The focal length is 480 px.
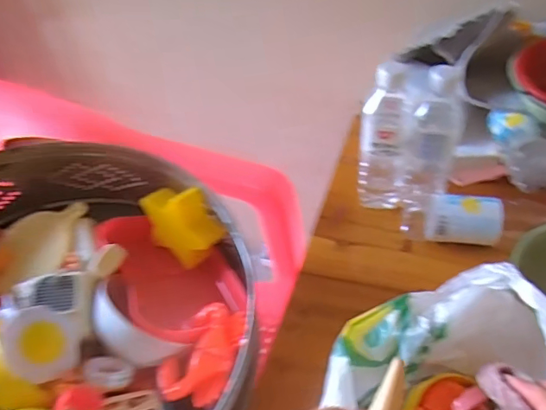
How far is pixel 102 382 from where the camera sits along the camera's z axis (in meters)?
0.451

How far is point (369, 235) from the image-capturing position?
0.653 meters

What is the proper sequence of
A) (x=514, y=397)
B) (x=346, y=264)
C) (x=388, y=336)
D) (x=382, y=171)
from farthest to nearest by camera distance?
(x=382, y=171)
(x=346, y=264)
(x=388, y=336)
(x=514, y=397)

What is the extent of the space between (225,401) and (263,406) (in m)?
0.125

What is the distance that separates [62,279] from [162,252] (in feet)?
0.386

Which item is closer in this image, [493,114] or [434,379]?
[434,379]

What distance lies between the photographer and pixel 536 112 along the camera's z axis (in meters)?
0.588

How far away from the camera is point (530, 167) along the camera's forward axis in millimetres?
566

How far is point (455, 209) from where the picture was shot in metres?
0.584

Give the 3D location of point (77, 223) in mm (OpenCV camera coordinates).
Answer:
(-208, 22, 574)

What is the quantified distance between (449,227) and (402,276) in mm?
88

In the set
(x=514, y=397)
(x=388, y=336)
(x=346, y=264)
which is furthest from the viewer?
(x=346, y=264)

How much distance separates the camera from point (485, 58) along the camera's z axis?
625 mm

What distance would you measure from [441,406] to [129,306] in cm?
30.9

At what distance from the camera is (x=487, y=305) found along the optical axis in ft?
1.382

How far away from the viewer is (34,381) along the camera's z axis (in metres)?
0.445

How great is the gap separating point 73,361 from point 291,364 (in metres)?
0.218

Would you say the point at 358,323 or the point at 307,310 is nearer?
the point at 358,323

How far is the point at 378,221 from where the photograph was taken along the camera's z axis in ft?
2.193

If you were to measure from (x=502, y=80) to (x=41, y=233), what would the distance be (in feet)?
1.971

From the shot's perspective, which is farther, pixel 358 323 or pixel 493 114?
pixel 493 114

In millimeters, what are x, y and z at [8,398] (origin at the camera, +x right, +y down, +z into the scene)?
(-216, 163, 441)

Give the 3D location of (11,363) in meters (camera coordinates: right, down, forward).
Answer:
(-0.212, 0.133, 0.440)
